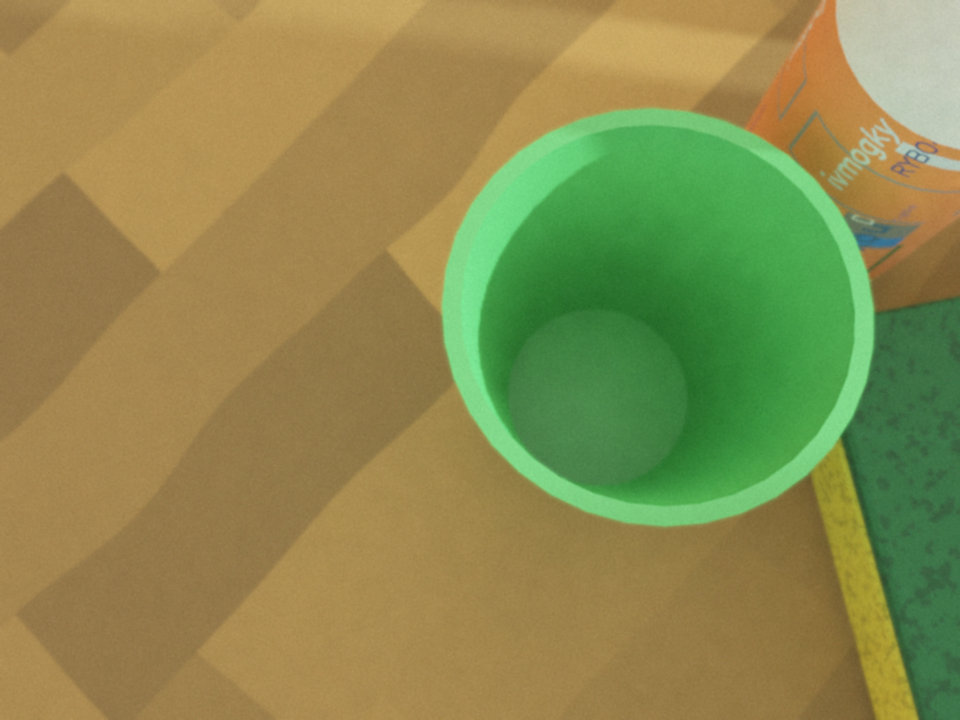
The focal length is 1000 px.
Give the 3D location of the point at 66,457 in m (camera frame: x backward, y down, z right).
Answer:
(-0.237, 0.023, -0.098)

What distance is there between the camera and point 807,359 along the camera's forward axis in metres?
0.176

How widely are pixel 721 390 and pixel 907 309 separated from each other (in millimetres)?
43

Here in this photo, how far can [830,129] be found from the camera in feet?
0.579

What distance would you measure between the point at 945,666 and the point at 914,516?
0.030 metres

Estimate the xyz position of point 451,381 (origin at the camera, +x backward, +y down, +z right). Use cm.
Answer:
(-24.2, 0.5, -0.7)

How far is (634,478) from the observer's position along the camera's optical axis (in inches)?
9.17

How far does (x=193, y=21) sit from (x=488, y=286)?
0.433 feet

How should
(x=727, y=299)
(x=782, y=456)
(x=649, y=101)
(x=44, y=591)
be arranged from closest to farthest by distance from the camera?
1. (x=782, y=456)
2. (x=727, y=299)
3. (x=44, y=591)
4. (x=649, y=101)

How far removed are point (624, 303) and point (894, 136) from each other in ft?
0.272

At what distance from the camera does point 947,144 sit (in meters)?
0.159

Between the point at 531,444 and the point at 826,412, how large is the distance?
88 mm

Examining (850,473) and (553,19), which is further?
(553,19)

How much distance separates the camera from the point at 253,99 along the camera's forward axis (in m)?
0.257

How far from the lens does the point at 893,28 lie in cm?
14.8

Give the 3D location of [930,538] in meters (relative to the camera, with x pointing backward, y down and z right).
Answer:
(-0.205, 0.036, 0.092)

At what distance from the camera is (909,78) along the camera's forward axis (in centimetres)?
15.1

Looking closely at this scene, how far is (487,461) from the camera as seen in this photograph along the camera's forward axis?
238mm

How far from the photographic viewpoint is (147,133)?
0.836 ft

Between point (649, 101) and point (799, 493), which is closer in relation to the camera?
point (799, 493)

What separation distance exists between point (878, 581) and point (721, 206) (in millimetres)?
88

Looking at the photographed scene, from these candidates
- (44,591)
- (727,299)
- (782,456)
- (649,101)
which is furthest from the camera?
(649,101)
